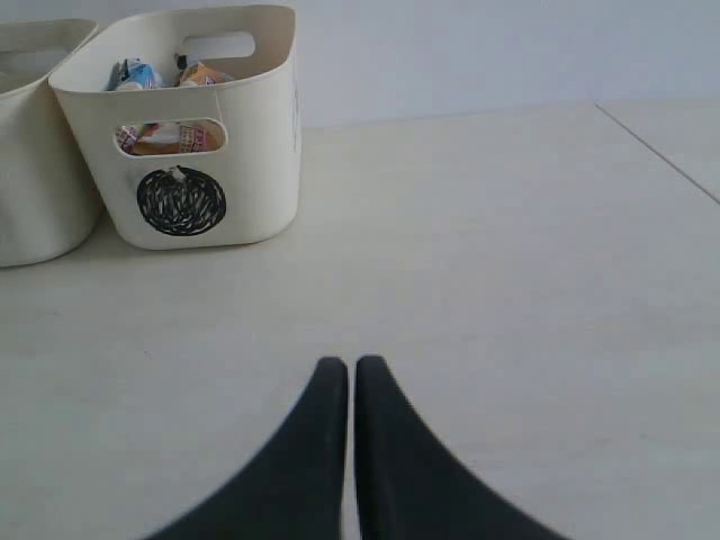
the circle bin at (264, 135) distance from viewpoint ... 418 mm
distance camera to point (237, 440) ... 314 mm
measured depth of point (493, 296) ... 402 mm
sensor-to-point (79, 146) distance ... 419 mm
